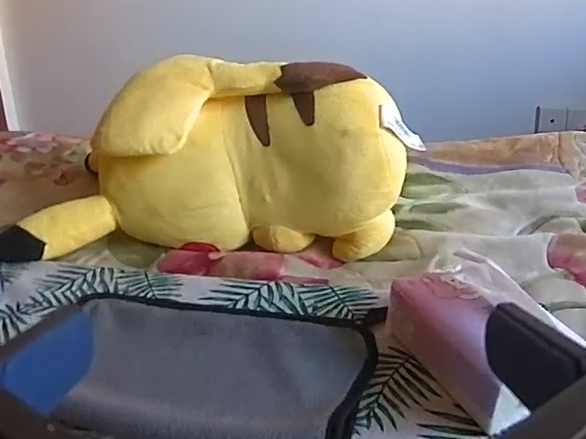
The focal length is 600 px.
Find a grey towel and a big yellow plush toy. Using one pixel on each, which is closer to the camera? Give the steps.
Grey towel: at (219, 385), depth ≈ 45.5 cm
Big yellow plush toy: at (210, 152), depth ≈ 69.2 cm
Depths: 45.5 < 69.2
Closer to the camera: grey towel
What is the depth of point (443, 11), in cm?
155.9
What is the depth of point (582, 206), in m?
0.742
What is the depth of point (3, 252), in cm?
65.0
